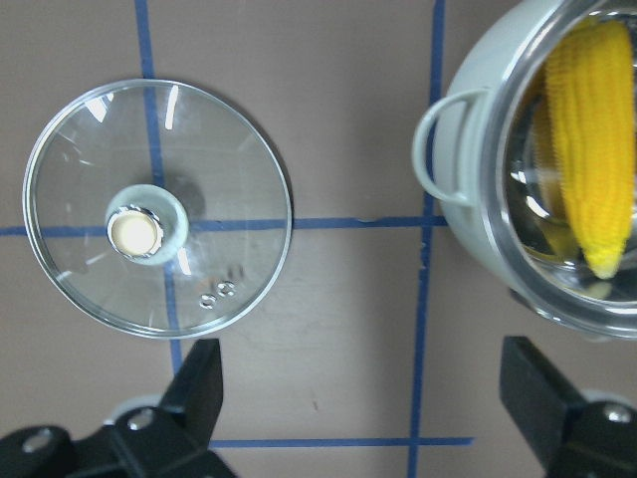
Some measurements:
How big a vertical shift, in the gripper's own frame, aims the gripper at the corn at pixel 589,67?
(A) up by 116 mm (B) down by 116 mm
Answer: (A) up by 116 mm
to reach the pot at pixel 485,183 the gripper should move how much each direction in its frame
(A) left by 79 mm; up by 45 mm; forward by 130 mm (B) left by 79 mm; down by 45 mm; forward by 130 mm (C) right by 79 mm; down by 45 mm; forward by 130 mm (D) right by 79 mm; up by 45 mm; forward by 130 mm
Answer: (D) right by 79 mm; up by 45 mm; forward by 130 mm
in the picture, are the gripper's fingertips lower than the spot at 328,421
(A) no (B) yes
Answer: (A) no
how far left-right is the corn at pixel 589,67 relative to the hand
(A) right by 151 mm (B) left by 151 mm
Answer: (A) right by 151 mm
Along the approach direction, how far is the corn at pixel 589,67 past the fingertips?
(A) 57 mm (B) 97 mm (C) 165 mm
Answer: (C) 165 mm
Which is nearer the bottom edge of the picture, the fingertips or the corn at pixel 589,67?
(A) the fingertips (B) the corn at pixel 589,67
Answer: (A) the fingertips
